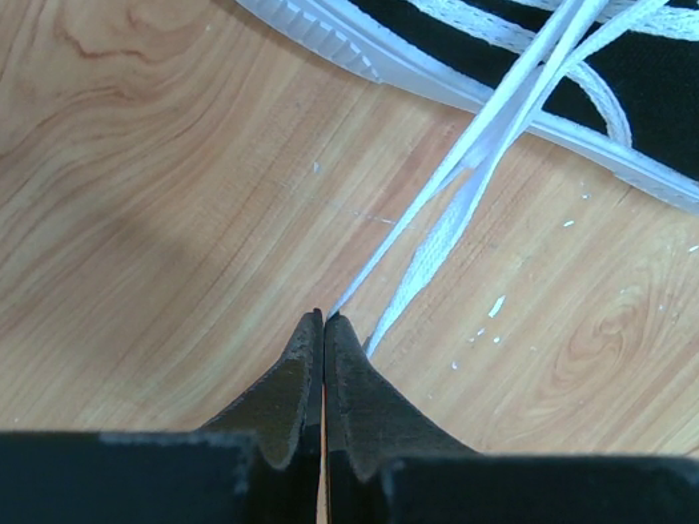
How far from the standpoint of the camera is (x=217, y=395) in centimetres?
19.8

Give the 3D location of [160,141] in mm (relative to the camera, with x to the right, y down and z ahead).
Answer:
(-56, -36, 168)

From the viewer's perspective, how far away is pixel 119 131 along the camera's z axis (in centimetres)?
16.4

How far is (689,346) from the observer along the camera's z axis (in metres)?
0.234

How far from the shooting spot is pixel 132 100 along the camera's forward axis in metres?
0.162

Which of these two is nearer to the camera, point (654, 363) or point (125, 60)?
point (125, 60)

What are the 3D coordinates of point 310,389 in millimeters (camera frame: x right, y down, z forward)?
(-6, 21, 95)

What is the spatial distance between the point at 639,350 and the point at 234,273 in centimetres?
16.1

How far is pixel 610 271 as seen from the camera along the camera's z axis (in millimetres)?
215

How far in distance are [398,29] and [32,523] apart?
0.149 m

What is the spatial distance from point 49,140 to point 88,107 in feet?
0.049

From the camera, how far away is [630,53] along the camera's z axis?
149 mm

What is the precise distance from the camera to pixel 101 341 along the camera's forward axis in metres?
0.183

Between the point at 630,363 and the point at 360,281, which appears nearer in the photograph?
the point at 360,281

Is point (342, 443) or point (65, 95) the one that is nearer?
point (342, 443)

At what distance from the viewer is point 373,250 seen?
19.3 centimetres

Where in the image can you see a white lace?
(440, 241)

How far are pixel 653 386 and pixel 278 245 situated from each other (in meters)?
0.164
